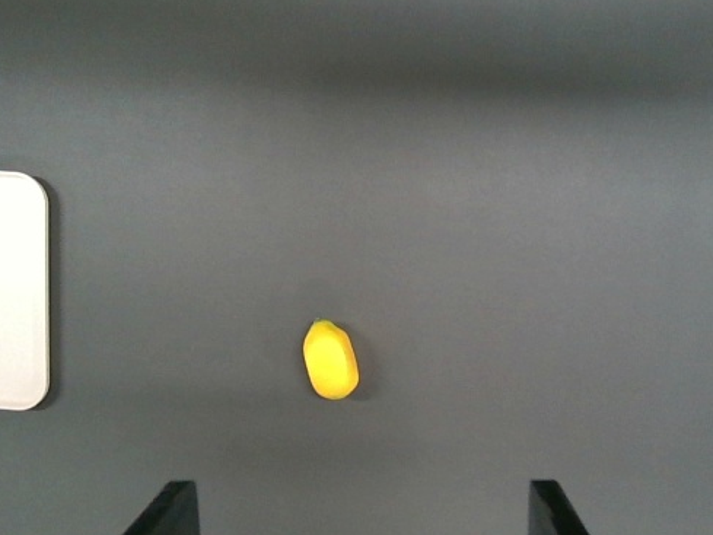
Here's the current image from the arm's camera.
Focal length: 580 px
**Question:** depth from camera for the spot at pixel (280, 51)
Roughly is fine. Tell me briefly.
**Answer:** Along the camera's viewing axis, the spot at pixel (280, 51) is 0.58 m out.

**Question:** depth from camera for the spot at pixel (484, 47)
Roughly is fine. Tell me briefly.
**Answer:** Along the camera's viewing axis, the spot at pixel (484, 47) is 0.56 m out.

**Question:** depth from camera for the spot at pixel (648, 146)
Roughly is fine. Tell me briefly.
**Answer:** Along the camera's viewing axis, the spot at pixel (648, 146) is 0.56 m out.

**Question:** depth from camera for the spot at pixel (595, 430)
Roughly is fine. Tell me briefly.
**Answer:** Along the camera's viewing axis, the spot at pixel (595, 430) is 0.59 m out.

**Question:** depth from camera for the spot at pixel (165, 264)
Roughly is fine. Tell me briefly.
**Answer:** Along the camera's viewing axis, the spot at pixel (165, 264) is 0.61 m out.

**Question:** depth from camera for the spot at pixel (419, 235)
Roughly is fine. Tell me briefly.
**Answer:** Along the camera's viewing axis, the spot at pixel (419, 235) is 0.58 m out.

